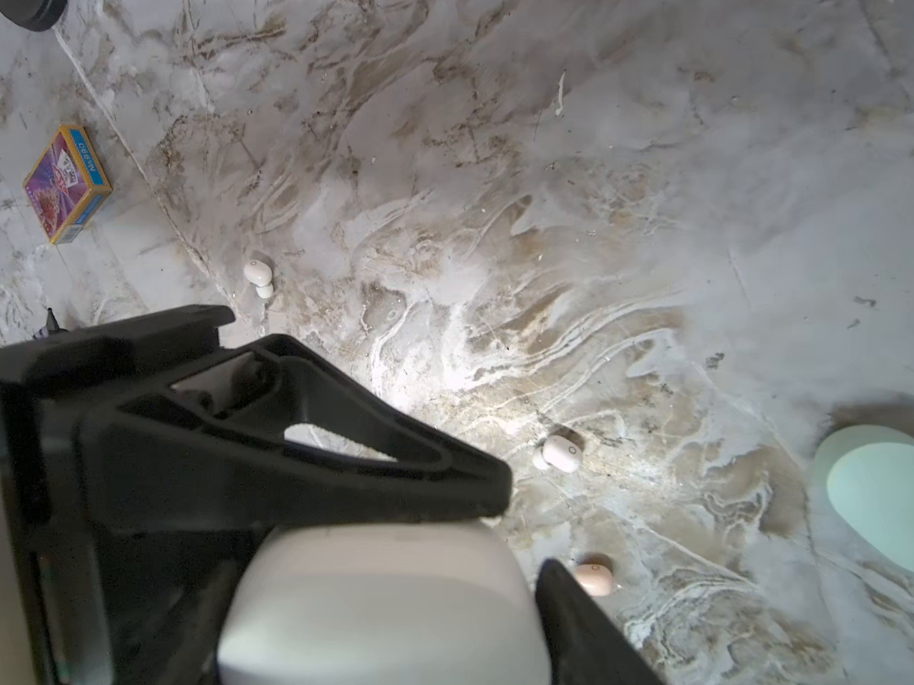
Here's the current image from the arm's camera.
1. If the two vertical halves of the frame changed places, would the small card box @ <68, 186> be found to the right of the centre line?
yes
2. If an object at the centre and the small card box @ <68, 186> were listed from left to right, would the small card box @ <68, 186> be listed after or before the centre object?
before
